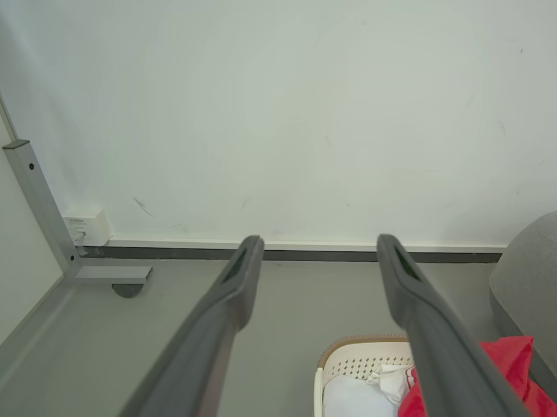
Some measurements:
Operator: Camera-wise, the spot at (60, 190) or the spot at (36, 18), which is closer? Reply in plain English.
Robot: The closer one is the spot at (36, 18).
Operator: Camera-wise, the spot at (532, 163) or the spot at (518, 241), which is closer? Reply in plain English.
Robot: The closer one is the spot at (518, 241).
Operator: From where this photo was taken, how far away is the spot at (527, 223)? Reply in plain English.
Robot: Somewhere near 76.3 cm.
